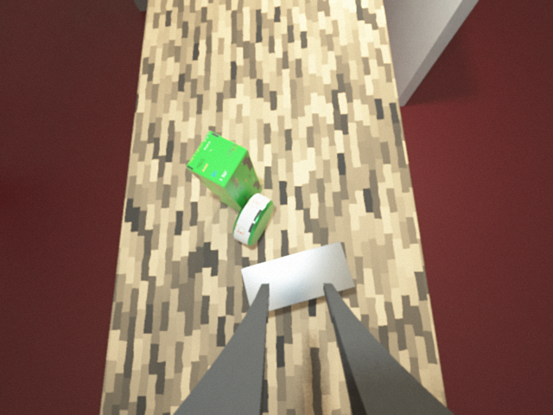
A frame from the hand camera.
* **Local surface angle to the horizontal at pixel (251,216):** 3°
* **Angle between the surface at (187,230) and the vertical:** 90°
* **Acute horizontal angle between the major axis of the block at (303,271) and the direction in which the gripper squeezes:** 15°
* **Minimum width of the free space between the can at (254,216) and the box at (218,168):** 0.6 cm
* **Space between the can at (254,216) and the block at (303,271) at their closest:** 3.4 cm
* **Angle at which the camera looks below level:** 76°
